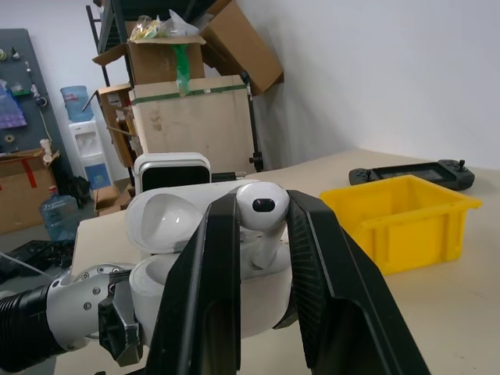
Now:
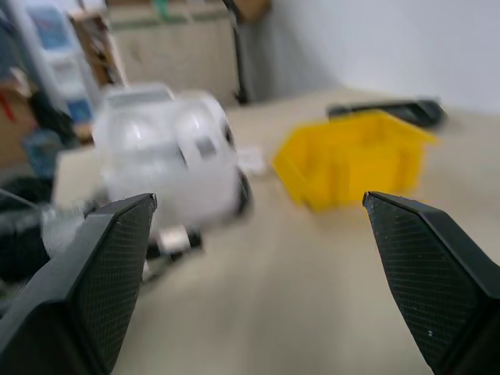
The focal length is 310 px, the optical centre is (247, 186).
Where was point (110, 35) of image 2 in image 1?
[133, 107]
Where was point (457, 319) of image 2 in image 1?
on the gripper
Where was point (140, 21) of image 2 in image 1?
[162, 94]
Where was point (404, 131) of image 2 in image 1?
[438, 193]
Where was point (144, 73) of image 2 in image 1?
[164, 140]
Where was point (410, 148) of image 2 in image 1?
[451, 212]
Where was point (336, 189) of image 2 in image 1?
[375, 257]
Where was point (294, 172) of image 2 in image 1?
hidden
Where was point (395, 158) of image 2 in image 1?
[436, 222]
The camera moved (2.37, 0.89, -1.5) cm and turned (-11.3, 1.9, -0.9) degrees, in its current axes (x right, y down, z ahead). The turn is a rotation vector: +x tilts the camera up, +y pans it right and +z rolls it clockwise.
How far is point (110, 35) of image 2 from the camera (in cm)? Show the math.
Same point in image 1: (133, 107)
Lens distortion: small
Corrected for the turn = (133, 107) rotated by (11.3, -1.9, 0.9) degrees = (114, 34)
Disparity in x = 114 - 110 = 4 px, too small to triangulate
Depth ≈ 92.1 cm
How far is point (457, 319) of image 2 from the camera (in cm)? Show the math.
Same point in image 1: it moves with the camera, so can't triangulate
Depth ≈ 6.2 cm
